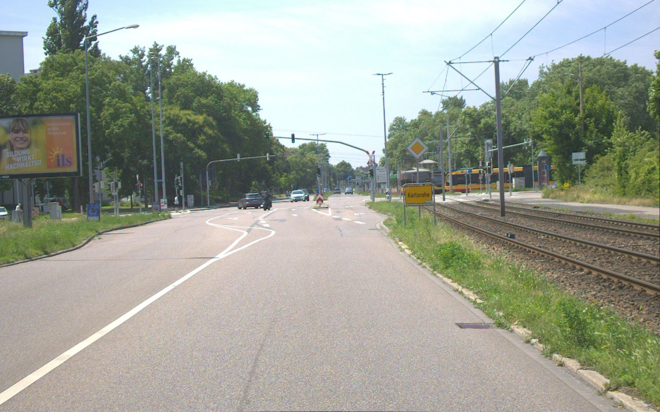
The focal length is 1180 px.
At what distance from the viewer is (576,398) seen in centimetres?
884

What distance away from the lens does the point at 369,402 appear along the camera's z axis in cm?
869

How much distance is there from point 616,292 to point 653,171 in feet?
186

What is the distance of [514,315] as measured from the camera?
1379 centimetres

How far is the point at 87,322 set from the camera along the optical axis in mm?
13992

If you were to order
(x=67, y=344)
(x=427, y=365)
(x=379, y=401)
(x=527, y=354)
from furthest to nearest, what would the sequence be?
(x=67, y=344) > (x=527, y=354) > (x=427, y=365) > (x=379, y=401)

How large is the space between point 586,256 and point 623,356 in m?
15.7

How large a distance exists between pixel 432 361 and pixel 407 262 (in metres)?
14.4

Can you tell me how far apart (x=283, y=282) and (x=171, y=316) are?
208 inches

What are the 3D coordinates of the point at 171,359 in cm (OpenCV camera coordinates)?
(-145, 145, 1089)

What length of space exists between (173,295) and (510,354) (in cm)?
725

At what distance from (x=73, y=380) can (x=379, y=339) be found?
12.6 ft

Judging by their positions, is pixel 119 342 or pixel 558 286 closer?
pixel 119 342

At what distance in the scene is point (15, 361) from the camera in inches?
427

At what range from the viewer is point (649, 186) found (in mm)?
71646

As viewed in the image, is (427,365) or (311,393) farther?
(427,365)

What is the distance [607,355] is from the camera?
10.5 metres

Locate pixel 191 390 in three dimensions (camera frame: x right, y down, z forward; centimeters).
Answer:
(-106, 146, 914)

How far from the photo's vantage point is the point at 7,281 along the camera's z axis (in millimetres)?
20439

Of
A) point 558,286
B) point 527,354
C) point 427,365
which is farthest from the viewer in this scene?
point 558,286

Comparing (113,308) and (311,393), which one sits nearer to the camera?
(311,393)

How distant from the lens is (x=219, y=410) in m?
8.39

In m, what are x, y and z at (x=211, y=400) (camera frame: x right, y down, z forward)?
(-0.85, 1.46, 8.67)
